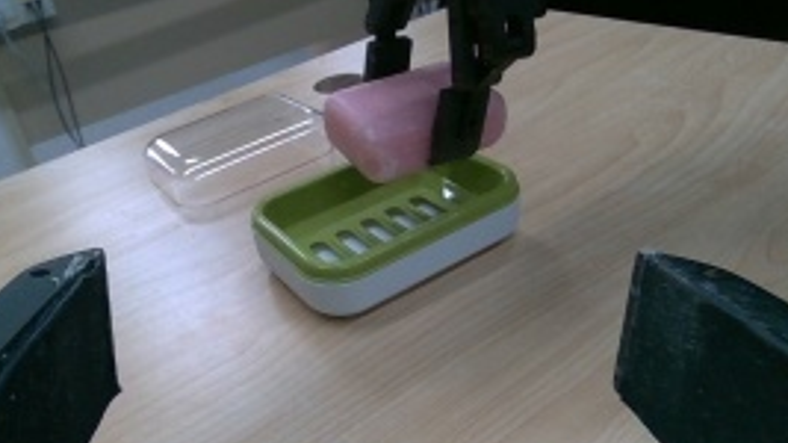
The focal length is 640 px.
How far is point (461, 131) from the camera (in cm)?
28.7
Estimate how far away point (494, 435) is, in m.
0.253
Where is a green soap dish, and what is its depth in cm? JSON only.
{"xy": [346, 222], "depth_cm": 36.5}
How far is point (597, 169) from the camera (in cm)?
39.3
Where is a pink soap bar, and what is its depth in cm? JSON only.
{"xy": [382, 113], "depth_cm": 29.5}
